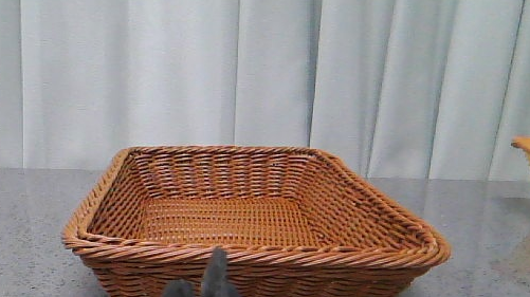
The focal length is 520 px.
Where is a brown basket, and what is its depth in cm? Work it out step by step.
Location: (252, 248)
Edges: (62, 238), (437, 232)
Size in pixels = √((437 − 62)² + (238 − 232)²) = 375 px
True size ≈ 23.9 cm
Distance = focal length × true size / size in pixels = 520 × 23.9 / 375 = 33.1 cm
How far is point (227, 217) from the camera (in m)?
0.55
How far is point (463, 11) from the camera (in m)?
0.75
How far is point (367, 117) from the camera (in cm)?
78.2
